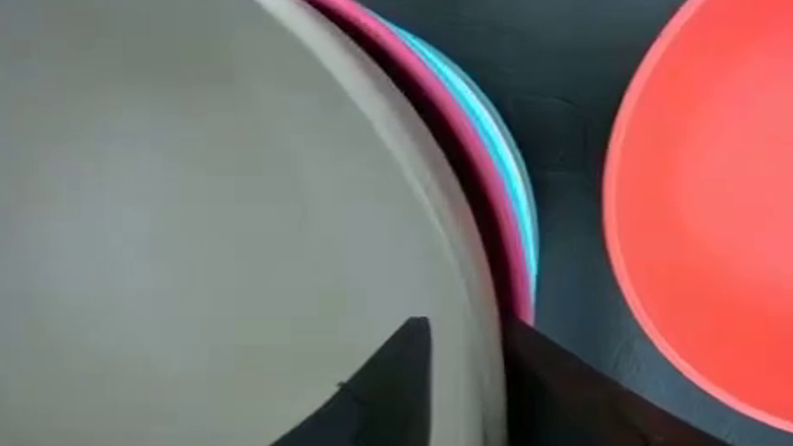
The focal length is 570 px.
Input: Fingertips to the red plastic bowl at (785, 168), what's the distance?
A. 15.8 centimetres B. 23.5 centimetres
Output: A
